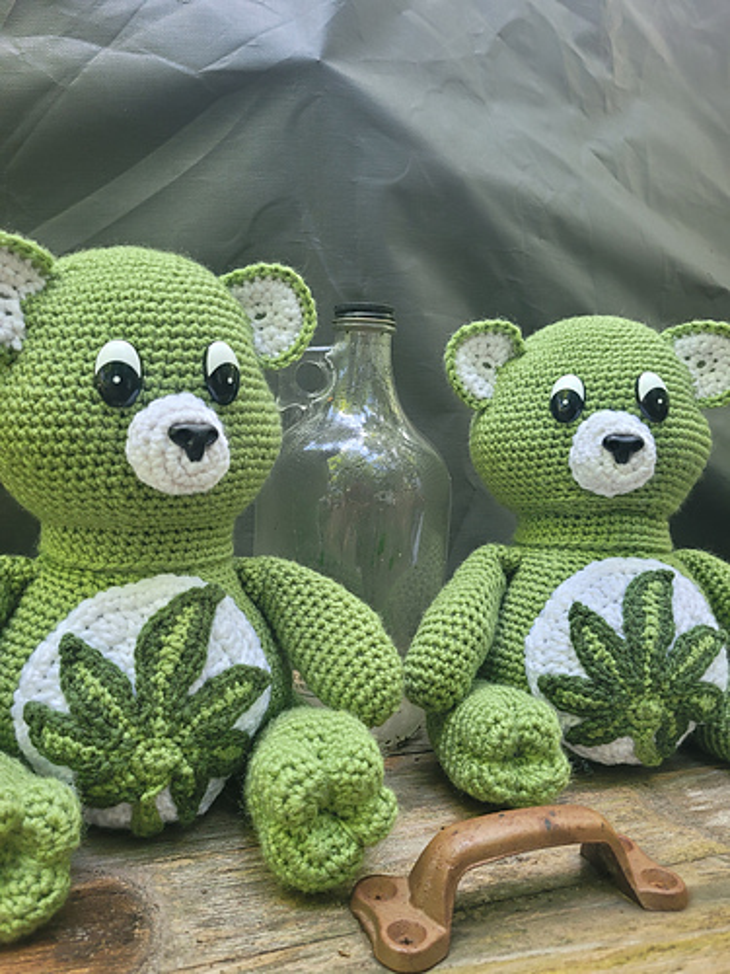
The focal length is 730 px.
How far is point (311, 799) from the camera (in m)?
0.281
